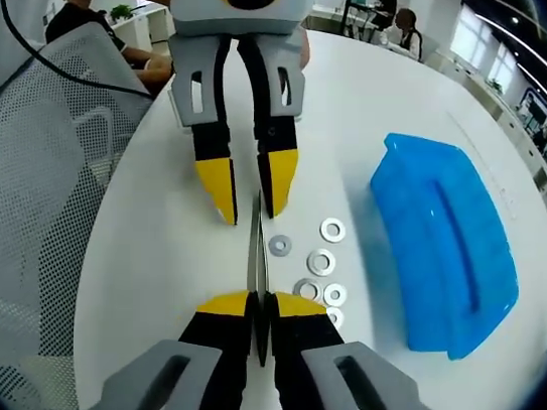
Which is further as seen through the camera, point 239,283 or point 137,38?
point 137,38

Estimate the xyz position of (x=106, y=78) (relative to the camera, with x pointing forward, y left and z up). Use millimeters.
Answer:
(163, 201, 153)

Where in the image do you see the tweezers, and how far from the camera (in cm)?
(257, 243), 14.3 cm

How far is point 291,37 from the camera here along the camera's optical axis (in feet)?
0.351

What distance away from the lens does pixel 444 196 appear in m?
0.180

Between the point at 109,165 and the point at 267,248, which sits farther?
the point at 109,165

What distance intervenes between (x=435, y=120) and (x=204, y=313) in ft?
1.459

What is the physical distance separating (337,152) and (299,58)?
10.7cm

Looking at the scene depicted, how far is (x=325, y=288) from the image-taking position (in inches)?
5.13

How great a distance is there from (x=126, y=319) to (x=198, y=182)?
121 millimetres

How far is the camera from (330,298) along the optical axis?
0.415 feet

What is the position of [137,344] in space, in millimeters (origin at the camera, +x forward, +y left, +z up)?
(95, 86, -91)

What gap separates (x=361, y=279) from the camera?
0.135 metres

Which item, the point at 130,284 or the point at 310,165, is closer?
the point at 130,284

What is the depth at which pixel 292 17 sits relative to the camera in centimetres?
8.3

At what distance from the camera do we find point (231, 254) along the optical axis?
138mm

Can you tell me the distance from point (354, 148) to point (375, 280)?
0.135 m

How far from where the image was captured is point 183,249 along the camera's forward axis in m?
0.135
